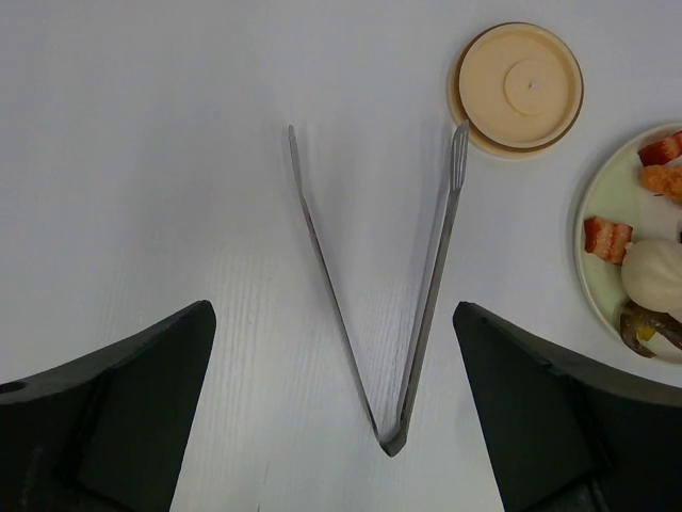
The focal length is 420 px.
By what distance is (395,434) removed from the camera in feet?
1.144

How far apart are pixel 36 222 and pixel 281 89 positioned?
231 millimetres

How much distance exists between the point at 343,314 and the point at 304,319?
0.033 meters

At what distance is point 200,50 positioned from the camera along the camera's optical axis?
348 millimetres

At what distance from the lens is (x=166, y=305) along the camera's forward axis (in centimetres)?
34.2

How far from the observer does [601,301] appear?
13.89 inches

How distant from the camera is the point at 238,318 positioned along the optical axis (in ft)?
1.131

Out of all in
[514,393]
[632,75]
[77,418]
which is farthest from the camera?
[632,75]

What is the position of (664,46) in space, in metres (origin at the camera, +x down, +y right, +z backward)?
(-0.190, 0.287, -0.367)

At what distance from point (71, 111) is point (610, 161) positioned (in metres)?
0.454

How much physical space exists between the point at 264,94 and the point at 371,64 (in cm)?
9.5

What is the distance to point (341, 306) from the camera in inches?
13.74

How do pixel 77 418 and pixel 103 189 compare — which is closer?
pixel 77 418

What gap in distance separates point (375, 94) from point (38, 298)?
12.91 inches

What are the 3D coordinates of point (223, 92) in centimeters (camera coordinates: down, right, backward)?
(-14.1, -10.1, -34.9)

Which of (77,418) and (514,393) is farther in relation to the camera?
(514,393)

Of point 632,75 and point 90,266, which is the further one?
point 632,75

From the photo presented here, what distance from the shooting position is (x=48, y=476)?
6.5 cm

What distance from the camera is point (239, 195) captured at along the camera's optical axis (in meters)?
0.347

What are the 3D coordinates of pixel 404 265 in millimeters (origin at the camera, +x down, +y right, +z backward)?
(4, 52, -352)

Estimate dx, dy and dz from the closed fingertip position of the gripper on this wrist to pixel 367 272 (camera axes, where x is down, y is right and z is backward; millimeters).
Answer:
(-9, 22, -201)

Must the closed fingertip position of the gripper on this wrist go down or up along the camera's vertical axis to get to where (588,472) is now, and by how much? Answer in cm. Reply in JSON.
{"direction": "down", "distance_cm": 1.8}

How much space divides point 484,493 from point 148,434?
0.341 metres

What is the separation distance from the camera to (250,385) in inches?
13.54

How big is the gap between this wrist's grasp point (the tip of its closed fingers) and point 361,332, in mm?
205

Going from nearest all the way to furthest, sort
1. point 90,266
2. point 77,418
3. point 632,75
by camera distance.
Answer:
point 77,418 → point 90,266 → point 632,75

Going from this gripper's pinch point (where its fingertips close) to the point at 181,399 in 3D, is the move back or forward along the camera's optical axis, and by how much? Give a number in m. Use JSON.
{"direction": "back", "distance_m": 0.031}
